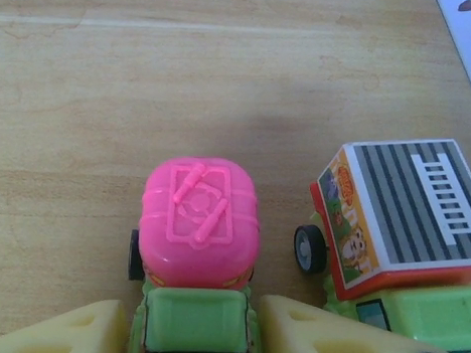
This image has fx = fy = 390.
Q: I'm curious how wide the pink-topped car is.
A: 25 millimeters.
Q: Depth reading at the pink-topped car?
A: 77 millimeters.
